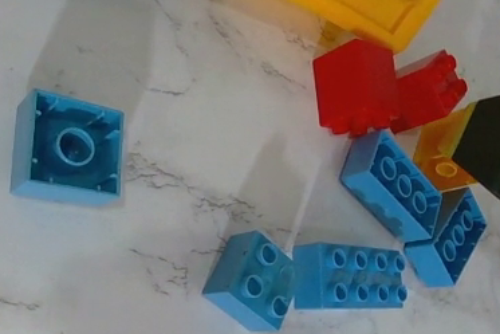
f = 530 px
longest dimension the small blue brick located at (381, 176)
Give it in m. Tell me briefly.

Around 0.070 m, longest side.

